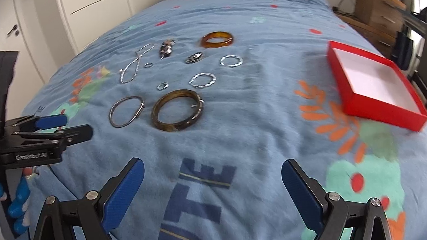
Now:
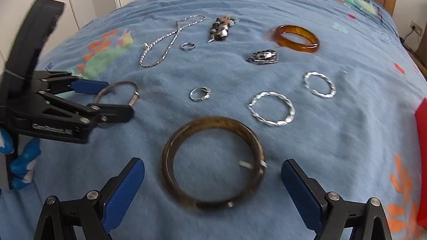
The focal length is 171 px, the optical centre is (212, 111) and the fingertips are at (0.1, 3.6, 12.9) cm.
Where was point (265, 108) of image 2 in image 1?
[198, 81]
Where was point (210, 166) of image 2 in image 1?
[177, 112]
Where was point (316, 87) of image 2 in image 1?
[229, 63]
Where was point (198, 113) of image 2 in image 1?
[164, 93]
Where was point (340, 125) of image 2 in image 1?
[245, 75]
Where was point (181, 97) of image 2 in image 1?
[153, 91]
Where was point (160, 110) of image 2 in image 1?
[143, 100]
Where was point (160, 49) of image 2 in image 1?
[131, 70]
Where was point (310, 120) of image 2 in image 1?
[225, 78]
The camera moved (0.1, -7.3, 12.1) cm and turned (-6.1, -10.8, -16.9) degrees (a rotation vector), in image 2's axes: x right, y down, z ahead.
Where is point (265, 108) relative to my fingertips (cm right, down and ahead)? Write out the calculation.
In image 1: (198, 81)
Lens distortion: small
With the camera's turn undone = (198, 81) rotated by (6.1, 10.8, 16.9) degrees = (242, 64)
Disparity in y = 64 - 108 = -44 px
Pixels from centre = 64 - 111 = -47 px
Depth = (focal length * move down - pixels from centre * move ahead) / disparity = (171 * (-7.3) - (-47) * 12.1) / (-44) = (-1248.3 - (-568.7)) / (-44) = -679.6 / (-44) = 15.4 cm
Right of the camera = (x - centre x) * depth / focal length = (265 - 212) * 15.4 / 171 = 4.8 cm
Down from the camera = (y - centre y) * depth / focal length = (108 - 111) * 15.4 / 171 = -0.3 cm
Offset = (right, down, depth) - fingertips = (4.8, -0.3, 15.4) - (0.1, 3.6, 12.9) = (4.7, -3.9, 2.5) cm
Between the fingers? no
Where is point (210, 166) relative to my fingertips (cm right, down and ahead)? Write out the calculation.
In image 1: (177, 112)
Lens distortion: small
With the camera's turn undone = (177, 112) rotated by (6.1, 10.8, 16.9) degrees = (213, 89)
Disparity in y = 89 - 166 = -77 px
Pixels from centre = 89 - 111 = -22 px
Depth = (focal length * move down - pixels from centre * move ahead) / disparity = (171 * (-7.3) - (-22) * 12.1) / (-77) = (-1248.3 - (-266.2)) / (-77) = -982.1 / (-77) = 12.8 cm
Right of the camera: about -0.2 cm
Down from the camera: about 4.3 cm
Offset = (right, down, depth) - fingertips = (-0.2, 4.3, 12.8) - (0.1, 3.6, 12.9) = (-0.3, 0.7, -0.1) cm
Between the fingers? yes
